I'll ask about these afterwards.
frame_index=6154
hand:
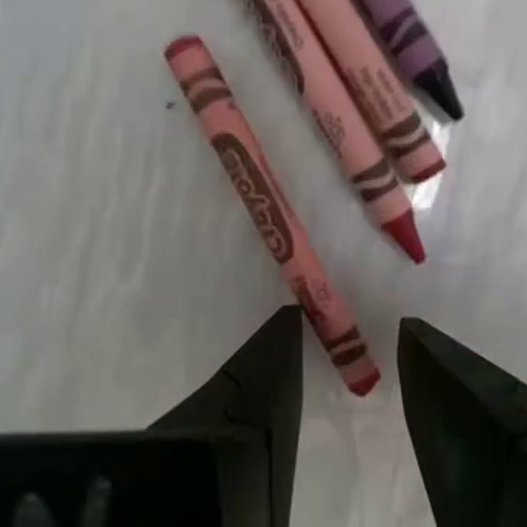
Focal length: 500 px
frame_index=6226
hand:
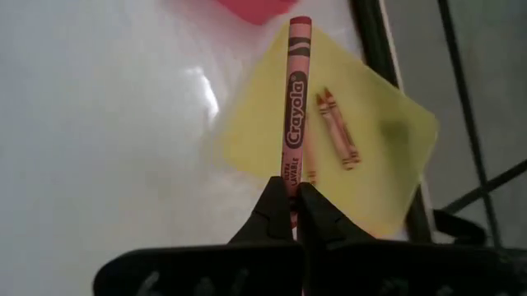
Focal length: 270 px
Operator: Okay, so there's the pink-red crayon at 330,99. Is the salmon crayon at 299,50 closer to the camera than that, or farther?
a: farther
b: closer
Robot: b
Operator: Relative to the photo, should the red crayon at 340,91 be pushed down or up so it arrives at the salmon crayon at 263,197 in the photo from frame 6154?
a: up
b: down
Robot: b
